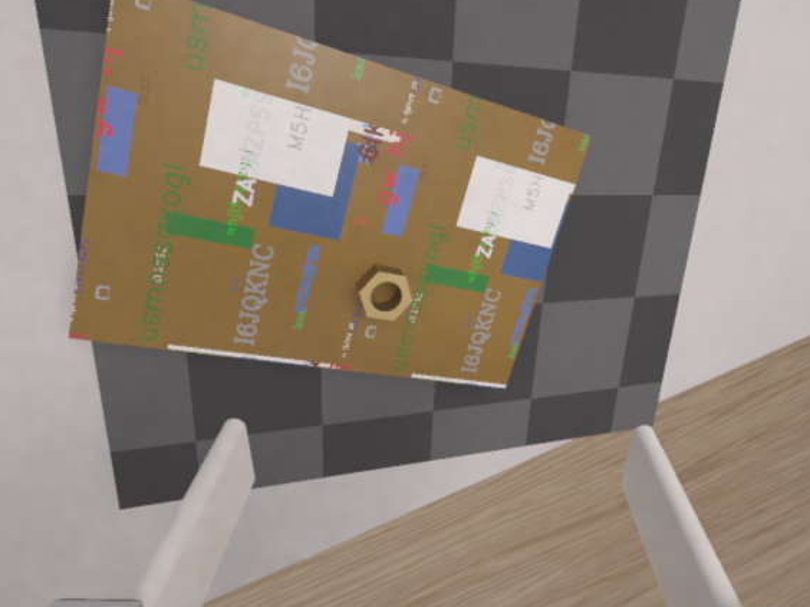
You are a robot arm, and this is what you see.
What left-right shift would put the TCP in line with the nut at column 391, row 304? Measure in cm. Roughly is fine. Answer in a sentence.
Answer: Laterally, the nut at column 391, row 304 lies away from the gripper tips by 2 centimetres to the left.
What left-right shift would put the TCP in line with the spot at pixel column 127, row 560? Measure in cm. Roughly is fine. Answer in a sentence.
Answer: Laterally, the spot at pixel column 127, row 560 lies away from the gripper tips by 14 centimetres to the left.
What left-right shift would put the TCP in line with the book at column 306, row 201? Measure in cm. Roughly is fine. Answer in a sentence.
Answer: Laterally, the book at column 306, row 201 lies away from the gripper tips by 5 centimetres to the left.
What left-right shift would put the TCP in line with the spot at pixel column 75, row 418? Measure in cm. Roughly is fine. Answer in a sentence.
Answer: Laterally, the spot at pixel column 75, row 418 lies away from the gripper tips by 15 centimetres to the left.
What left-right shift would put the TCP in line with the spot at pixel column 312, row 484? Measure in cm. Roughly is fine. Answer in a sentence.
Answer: Laterally, the spot at pixel column 312, row 484 lies away from the gripper tips by 6 centimetres to the left.
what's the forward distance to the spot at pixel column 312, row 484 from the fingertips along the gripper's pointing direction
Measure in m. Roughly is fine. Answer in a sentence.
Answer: The axial distance from the jaws to the spot at pixel column 312, row 484 is 0.08 metres.
